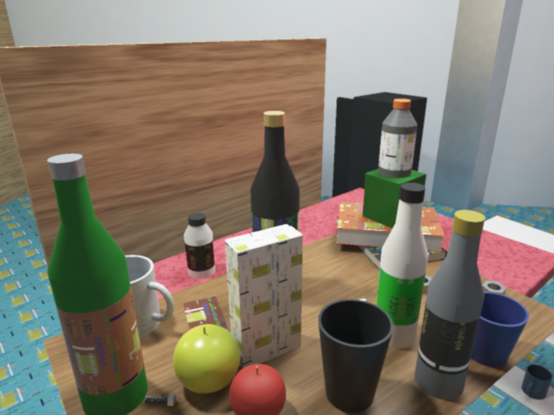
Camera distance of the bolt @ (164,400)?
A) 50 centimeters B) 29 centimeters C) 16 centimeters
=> A)
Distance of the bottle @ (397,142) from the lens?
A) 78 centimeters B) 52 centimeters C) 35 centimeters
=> A)
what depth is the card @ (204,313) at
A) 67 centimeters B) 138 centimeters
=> A)
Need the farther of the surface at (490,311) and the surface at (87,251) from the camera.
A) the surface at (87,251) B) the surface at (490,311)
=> B)
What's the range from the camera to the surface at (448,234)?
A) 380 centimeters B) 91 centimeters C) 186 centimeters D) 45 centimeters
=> B)
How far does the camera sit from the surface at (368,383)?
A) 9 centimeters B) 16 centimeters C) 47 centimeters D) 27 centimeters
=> C)
